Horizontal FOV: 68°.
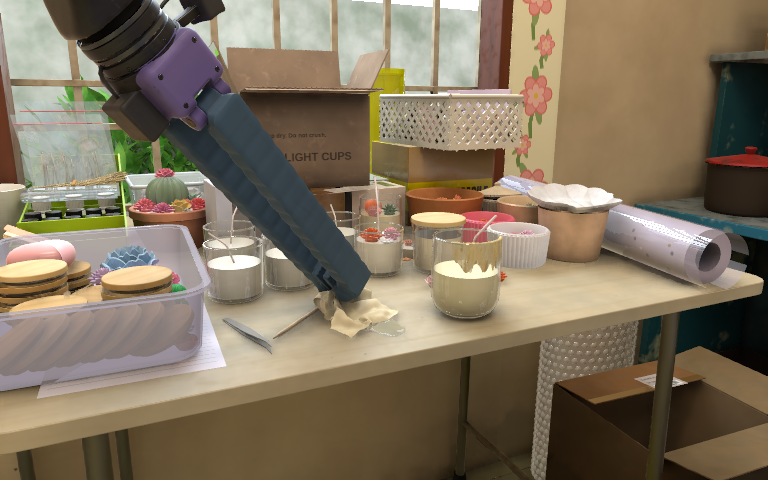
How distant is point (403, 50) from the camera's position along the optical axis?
6.40 metres

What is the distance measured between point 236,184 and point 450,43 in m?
6.55

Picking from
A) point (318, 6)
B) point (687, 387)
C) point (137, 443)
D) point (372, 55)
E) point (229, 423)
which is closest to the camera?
point (372, 55)

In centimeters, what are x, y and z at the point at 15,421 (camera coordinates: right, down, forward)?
(-27.4, 13.5, 42.2)

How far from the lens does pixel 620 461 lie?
109.5 centimetres

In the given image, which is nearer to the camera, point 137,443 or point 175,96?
point 175,96

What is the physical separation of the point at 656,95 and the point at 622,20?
235 mm

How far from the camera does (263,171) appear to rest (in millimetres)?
479

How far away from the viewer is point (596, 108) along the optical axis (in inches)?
56.88

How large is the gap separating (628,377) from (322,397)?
694 mm

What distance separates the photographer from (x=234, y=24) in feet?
18.36

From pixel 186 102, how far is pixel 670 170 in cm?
153.0

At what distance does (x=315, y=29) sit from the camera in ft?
19.48

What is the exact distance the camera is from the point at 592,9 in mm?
1371

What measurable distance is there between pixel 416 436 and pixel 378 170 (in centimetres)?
69.6

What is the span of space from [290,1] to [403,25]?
4.260 feet

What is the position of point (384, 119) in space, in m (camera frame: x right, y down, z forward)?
(0.001, -0.244, 1.152)

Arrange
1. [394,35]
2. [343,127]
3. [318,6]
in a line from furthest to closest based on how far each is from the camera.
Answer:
1. [394,35]
2. [318,6]
3. [343,127]

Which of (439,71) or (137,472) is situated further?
(439,71)

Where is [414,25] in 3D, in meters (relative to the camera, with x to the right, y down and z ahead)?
(0.343, -2.415, 6.392)

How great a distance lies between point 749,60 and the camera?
4.918ft

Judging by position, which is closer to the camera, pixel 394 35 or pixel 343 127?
pixel 343 127

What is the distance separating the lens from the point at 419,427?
4.694ft
